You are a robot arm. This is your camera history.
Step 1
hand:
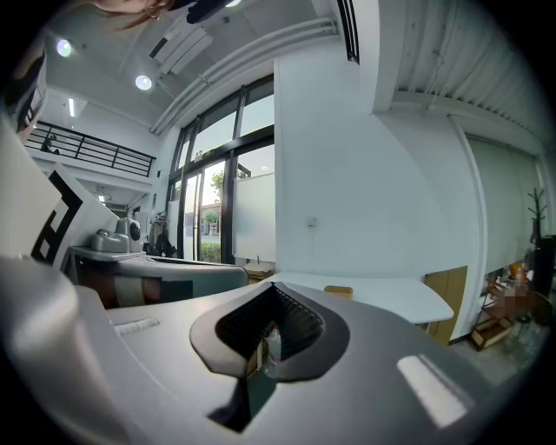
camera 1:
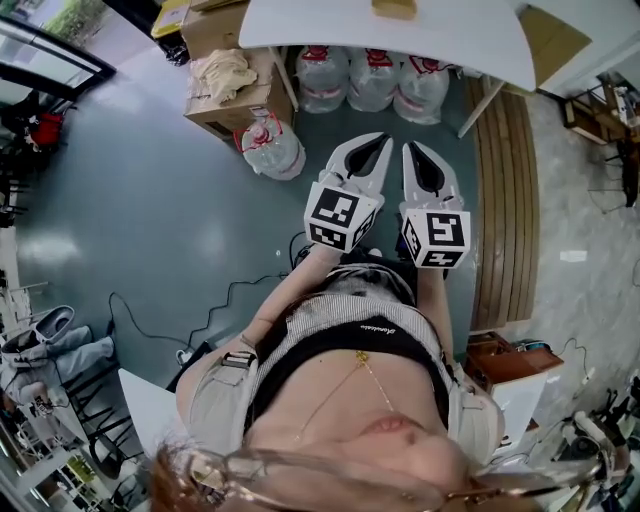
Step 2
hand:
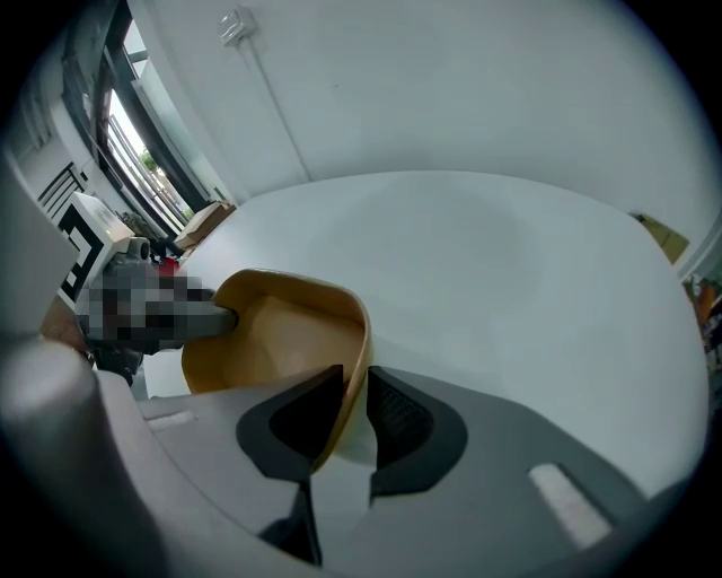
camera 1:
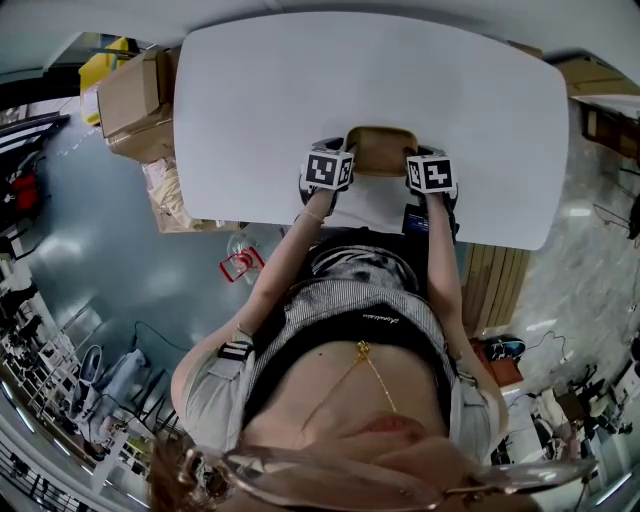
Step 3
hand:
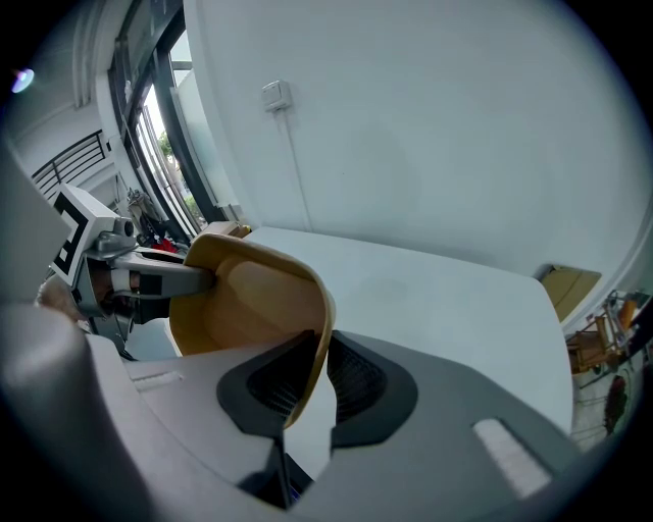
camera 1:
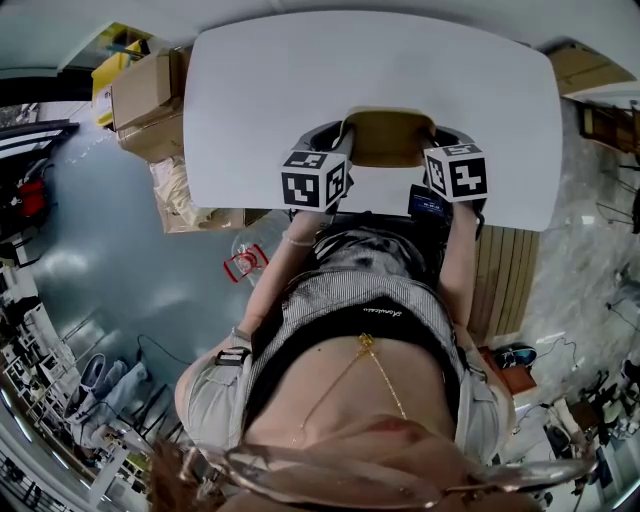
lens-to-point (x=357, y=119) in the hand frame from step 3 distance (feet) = 1
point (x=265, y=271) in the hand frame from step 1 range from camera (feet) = 4
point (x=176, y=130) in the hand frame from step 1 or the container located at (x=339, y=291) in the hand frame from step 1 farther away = point (x=176, y=130) in the hand frame from step 1
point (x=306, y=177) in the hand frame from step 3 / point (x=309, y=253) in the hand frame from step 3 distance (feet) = 1
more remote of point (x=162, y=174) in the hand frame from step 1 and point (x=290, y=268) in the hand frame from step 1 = point (x=162, y=174) in the hand frame from step 1
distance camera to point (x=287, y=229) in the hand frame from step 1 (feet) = 4
